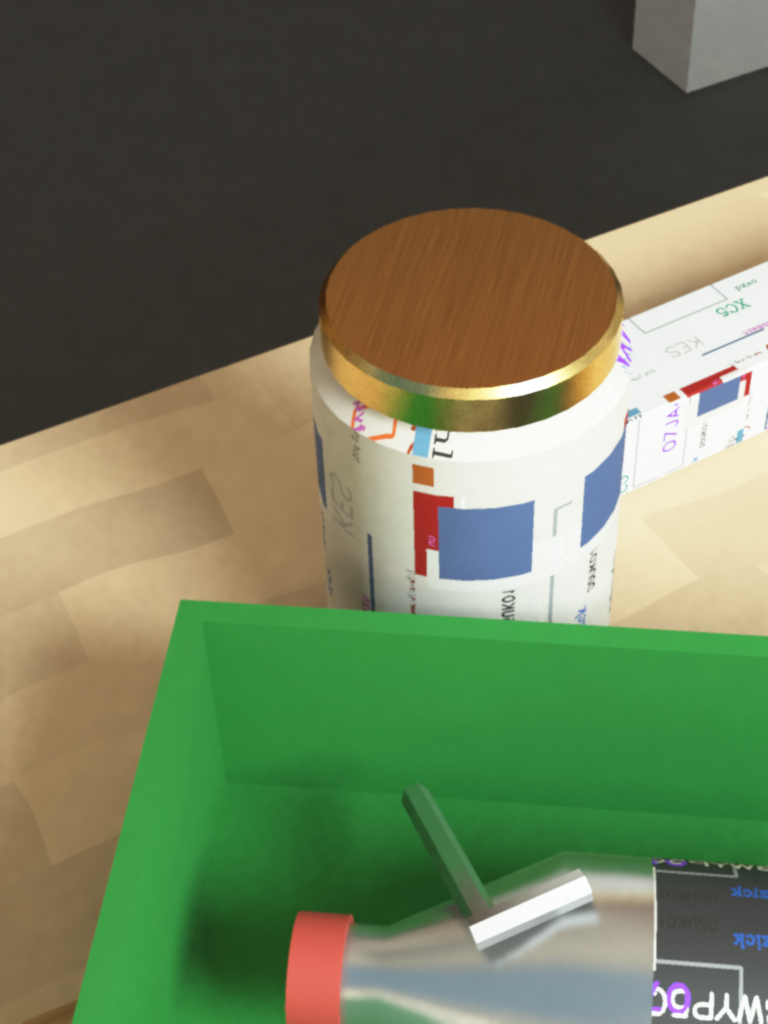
Query: Does the hex key @ (474, 895) appear closer to the camera than point (329, 869) in this picture?
Result: Yes.
Query: Guess how far the jar @ (471, 420) is from the lens. Answer in centimeters.
Result: 46.1 cm.
Query: From the camera's viewpoint, is point (762, 273) closer in than point (386, 100)?
Result: Yes.
Query: Under 110 cm from the camera, point (759, 302)?
Result: Yes.
Query: Is the distance from the camera to point (702, 853) smaller than the distance from the camera to point (378, 159)?
Result: Yes.
